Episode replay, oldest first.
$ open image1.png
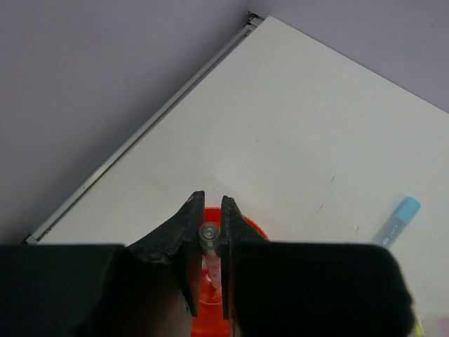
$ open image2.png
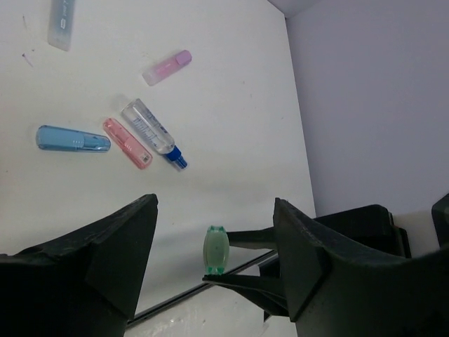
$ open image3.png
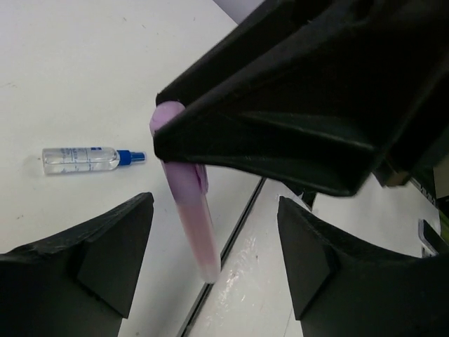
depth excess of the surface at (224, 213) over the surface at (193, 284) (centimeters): 8
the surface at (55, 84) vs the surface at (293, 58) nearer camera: surface at (293, 58)
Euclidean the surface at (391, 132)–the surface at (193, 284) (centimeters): 36
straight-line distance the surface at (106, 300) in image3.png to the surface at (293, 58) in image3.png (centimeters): 10
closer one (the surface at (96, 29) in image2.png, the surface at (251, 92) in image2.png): surface at (96, 29) in image2.png
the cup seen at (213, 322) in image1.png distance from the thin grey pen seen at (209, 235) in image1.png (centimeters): 29
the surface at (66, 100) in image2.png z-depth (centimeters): 34
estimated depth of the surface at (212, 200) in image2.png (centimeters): 51
